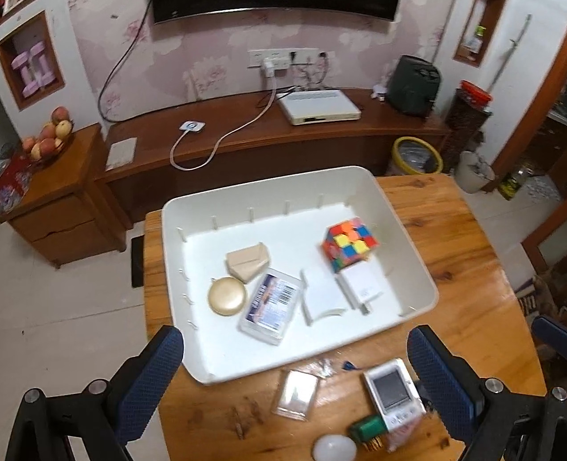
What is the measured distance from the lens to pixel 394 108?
1246 mm

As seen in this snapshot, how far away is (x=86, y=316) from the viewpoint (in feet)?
3.00

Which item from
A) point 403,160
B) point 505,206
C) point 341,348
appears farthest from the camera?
point 505,206

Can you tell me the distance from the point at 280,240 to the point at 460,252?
335 mm

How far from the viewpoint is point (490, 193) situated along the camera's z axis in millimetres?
1487

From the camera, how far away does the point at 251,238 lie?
417mm

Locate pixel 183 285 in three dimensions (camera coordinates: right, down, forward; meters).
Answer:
(-0.133, 0.072, 0.342)

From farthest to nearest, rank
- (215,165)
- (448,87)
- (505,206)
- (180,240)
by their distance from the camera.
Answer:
(505,206)
(448,87)
(215,165)
(180,240)

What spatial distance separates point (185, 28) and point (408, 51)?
3.726ft

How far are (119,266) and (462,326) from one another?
1.25 m

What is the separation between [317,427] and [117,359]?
3.057ft

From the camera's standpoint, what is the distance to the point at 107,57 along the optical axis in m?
0.80

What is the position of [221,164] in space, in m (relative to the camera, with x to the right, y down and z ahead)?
(-0.248, -0.266, 1.055)

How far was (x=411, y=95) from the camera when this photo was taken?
3.703ft

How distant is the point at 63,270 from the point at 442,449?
1.54 m

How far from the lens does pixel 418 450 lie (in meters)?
0.25

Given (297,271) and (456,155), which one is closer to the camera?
(297,271)

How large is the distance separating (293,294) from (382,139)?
3.512 feet

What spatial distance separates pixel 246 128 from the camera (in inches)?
40.92

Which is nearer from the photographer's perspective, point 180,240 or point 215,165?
point 180,240

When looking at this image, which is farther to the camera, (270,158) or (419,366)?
(270,158)

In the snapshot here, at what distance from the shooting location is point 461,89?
111.4cm

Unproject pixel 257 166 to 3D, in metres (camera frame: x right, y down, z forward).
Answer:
(-0.110, -0.270, 1.130)
